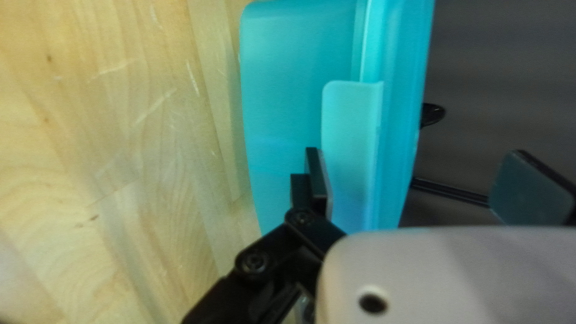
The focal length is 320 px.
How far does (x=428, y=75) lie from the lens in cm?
74.3

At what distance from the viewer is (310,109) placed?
0.17 m

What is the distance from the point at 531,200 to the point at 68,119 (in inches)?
7.68

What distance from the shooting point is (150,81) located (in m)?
0.16

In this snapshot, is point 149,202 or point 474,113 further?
point 474,113

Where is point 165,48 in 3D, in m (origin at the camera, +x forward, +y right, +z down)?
(0.164, -0.061, -0.057)

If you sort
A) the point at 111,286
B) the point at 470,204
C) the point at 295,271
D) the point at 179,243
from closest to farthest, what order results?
the point at 295,271, the point at 111,286, the point at 179,243, the point at 470,204

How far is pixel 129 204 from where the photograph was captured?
166 mm

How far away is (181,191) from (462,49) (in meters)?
0.72

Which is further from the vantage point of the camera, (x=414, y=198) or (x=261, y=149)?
(x=414, y=198)

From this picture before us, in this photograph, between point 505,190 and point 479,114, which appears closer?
point 505,190

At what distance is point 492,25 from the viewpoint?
0.64 metres

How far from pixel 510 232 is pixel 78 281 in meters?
0.18

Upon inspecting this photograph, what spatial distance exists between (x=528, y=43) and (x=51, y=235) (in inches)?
31.39

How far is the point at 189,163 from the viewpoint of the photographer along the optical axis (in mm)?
192

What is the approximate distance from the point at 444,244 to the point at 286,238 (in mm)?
47

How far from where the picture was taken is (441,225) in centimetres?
79.5

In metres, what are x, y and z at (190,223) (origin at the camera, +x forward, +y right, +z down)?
(0.203, -0.060, 0.042)

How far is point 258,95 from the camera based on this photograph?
0.18 m

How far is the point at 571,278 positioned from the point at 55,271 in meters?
0.18

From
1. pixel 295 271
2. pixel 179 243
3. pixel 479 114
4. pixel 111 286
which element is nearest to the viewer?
pixel 295 271

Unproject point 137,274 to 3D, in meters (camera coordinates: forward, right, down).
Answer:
(0.179, -0.083, 0.066)

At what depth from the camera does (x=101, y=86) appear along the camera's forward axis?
0.466 feet
